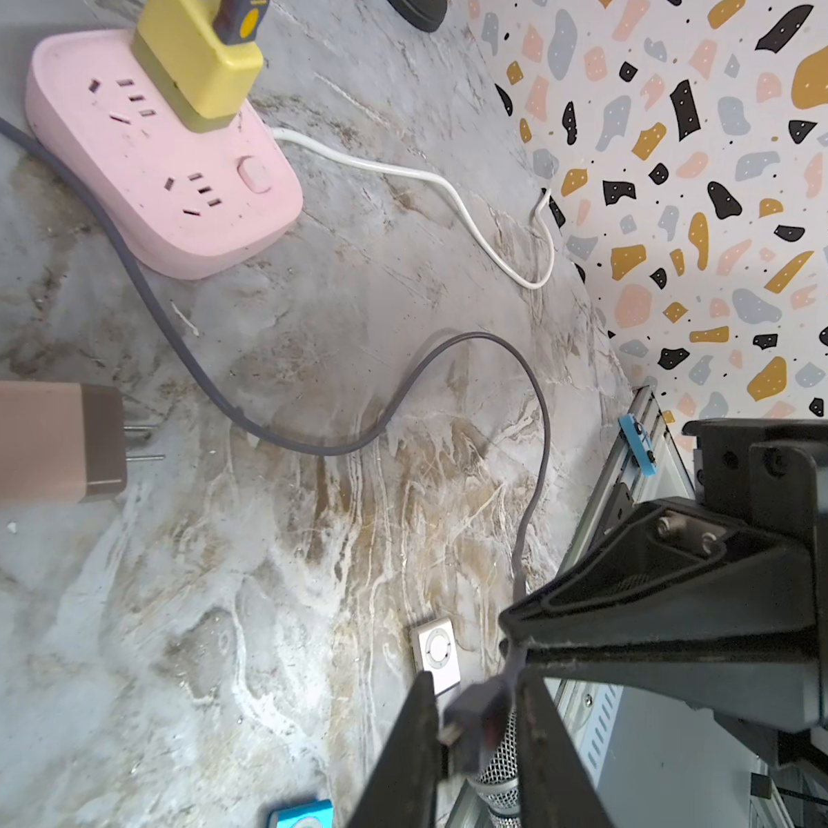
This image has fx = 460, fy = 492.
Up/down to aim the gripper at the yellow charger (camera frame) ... up
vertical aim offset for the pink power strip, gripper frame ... up: 8.1 centimeters
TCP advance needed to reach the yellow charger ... 18.7 centimeters
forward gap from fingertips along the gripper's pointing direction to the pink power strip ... 18.7 centimeters
